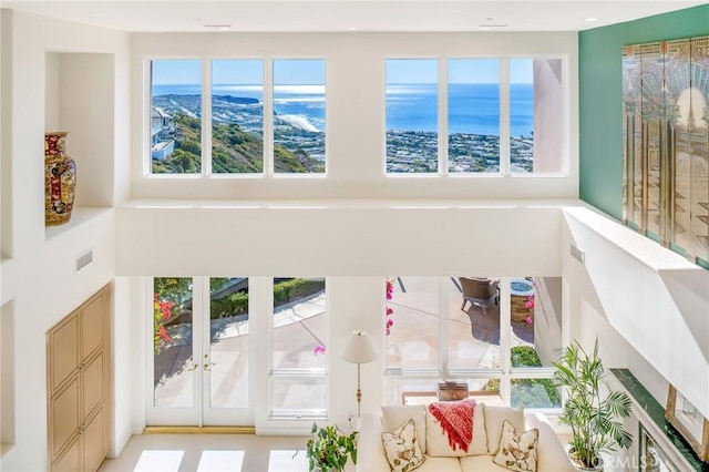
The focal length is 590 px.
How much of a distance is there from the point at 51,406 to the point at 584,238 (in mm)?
4942

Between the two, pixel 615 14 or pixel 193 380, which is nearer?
pixel 615 14

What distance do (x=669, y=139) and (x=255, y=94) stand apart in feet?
14.6

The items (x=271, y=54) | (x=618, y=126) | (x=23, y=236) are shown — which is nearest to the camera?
(x=23, y=236)

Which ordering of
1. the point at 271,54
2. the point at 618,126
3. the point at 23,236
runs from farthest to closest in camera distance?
the point at 271,54, the point at 618,126, the point at 23,236

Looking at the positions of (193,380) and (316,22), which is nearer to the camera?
(316,22)

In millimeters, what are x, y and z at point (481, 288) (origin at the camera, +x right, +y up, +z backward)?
(1551, -643, -7246)

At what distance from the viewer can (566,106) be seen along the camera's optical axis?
6.89 meters

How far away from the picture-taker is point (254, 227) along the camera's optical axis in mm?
6188

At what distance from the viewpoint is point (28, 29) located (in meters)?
4.57

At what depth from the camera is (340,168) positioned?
6.93 m

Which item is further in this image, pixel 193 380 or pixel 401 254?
pixel 193 380

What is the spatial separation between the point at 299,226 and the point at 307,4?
8.18 ft

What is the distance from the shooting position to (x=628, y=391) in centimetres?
545

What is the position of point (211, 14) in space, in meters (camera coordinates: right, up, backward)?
(-1.14, 1.75, -4.70)

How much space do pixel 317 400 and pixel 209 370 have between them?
140 centimetres

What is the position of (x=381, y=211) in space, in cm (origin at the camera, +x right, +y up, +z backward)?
(28, 26, -615)

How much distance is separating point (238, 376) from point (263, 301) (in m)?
1.02

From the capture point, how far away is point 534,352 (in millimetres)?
7336

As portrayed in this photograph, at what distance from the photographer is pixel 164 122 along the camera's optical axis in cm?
705

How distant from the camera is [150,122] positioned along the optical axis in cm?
702

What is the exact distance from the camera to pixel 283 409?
739 centimetres

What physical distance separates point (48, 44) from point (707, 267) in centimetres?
535
